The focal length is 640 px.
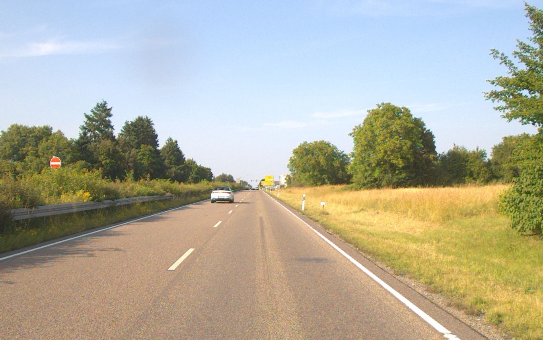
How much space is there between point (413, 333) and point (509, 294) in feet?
10.9

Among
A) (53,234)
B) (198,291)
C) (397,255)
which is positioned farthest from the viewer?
(53,234)

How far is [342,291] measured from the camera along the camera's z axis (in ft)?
31.5

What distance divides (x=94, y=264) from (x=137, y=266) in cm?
87

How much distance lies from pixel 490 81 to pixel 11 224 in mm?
13617

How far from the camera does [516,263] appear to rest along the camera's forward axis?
1409 cm

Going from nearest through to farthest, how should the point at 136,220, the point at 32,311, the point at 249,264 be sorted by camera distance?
the point at 32,311, the point at 249,264, the point at 136,220

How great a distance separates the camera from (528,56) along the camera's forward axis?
18048 millimetres

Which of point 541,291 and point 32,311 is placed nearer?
point 32,311

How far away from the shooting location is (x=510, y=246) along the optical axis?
1562cm

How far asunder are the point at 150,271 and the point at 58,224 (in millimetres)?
8671

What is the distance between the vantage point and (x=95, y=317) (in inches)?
291

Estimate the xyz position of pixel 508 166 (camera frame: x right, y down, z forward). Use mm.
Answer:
(6844, -98, 18531)

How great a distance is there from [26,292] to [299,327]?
4.28 metres

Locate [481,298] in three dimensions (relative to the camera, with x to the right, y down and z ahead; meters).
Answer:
(2.94, 1.71, 8.94)

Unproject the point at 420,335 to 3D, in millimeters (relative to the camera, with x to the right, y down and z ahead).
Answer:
(1569, 1658, 6737)

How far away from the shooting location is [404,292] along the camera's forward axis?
954cm

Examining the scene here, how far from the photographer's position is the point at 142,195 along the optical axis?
36.5 metres

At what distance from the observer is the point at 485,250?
16.3 m

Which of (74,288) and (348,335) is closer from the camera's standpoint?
(348,335)

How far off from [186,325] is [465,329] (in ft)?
10.1

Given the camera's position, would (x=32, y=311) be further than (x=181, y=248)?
No

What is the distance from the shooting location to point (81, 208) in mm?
23511
